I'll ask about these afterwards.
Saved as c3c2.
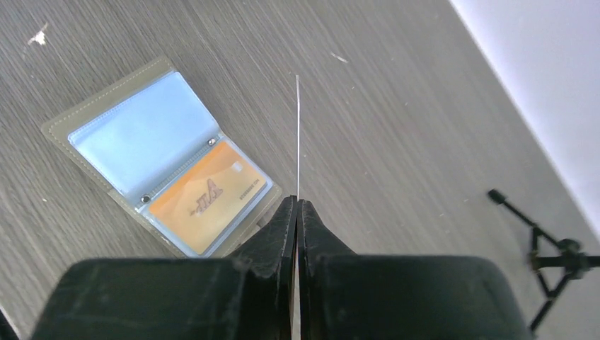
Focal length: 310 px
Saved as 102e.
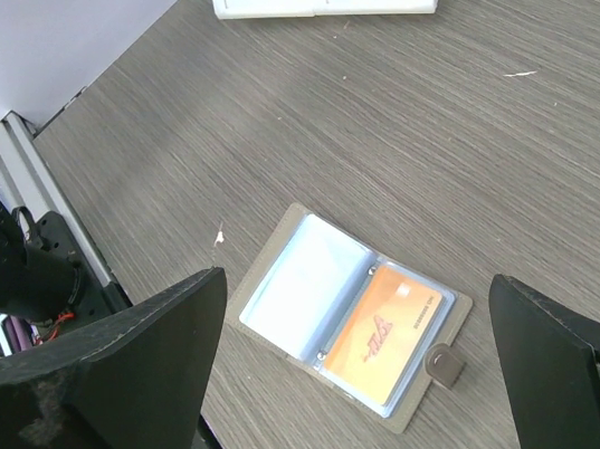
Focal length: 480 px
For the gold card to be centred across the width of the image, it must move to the left.
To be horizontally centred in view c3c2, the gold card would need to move right.
